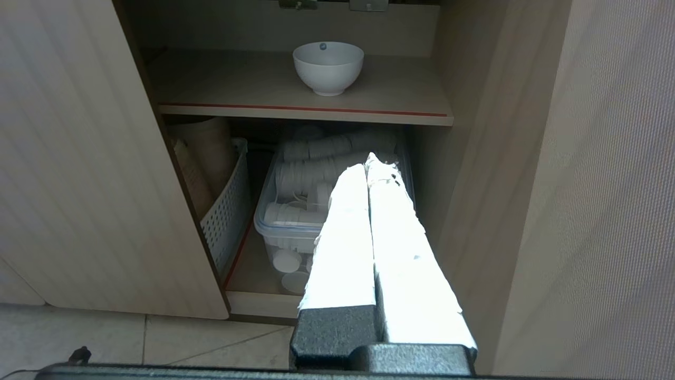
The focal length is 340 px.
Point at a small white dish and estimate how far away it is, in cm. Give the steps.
Position in the image: (327, 66)
Edges: (295, 69), (362, 69)
Span in the image = 362 - 295 = 67 px
Actual span ~ 10.8 cm
Depth = focal length * actual span / span in the image = 340 * 10.8 / 67 = 54.8 cm
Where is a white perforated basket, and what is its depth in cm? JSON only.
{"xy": [224, 211], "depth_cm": 75.8}
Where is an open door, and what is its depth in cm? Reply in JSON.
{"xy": [606, 211], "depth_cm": 21.0}
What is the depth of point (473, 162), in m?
0.42
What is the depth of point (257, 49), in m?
0.74
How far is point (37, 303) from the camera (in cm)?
76.3
